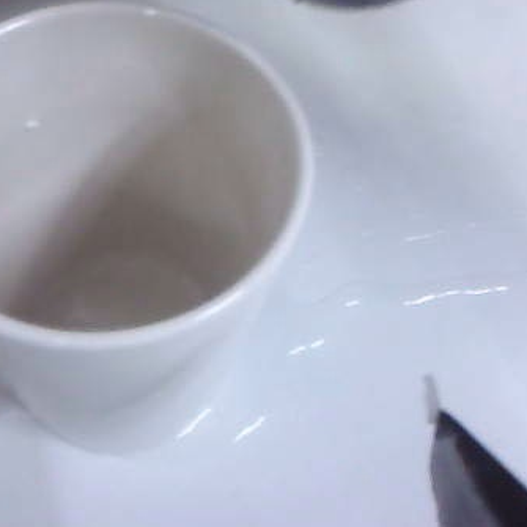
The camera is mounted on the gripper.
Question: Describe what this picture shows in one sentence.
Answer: An empty white cup stands on a shiny white surface, with a dark pointed gripper tip at the lower right.

Question: Would the tool's pointing direction hit within 2.5 cm of the white cup @ (101, 221)?
Answer: no

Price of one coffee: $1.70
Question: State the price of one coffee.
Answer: $1.70

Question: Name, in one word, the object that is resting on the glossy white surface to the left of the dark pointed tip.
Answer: Cup

Question: how far till the fingertips are even with the white cup @ (101, 221)
[cm] No need to be exact.
Answer: Looks like 13 cm.

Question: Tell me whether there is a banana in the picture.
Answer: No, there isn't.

